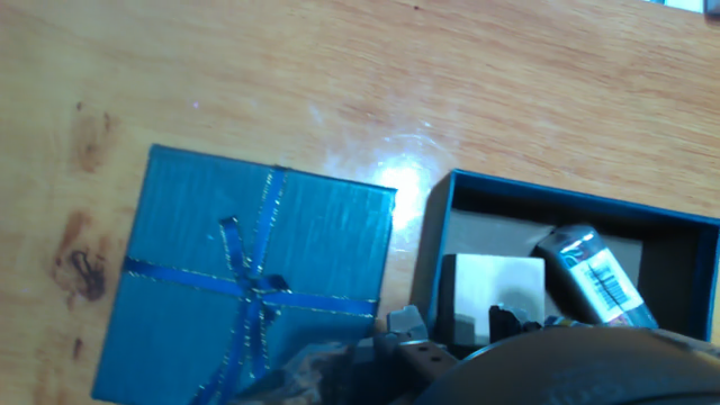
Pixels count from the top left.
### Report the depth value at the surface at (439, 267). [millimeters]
The camera is 262 millimeters from the surface at (439, 267).

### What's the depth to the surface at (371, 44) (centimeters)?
Roughly 34.8 centimeters from the viewpoint.

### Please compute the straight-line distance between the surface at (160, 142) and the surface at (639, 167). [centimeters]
roughly 32.0 centimeters

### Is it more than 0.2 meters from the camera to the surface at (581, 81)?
Yes.

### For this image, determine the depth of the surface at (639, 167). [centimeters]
That's 34.5 centimeters.

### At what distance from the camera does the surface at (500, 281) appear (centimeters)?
27.9 centimeters, roughly.

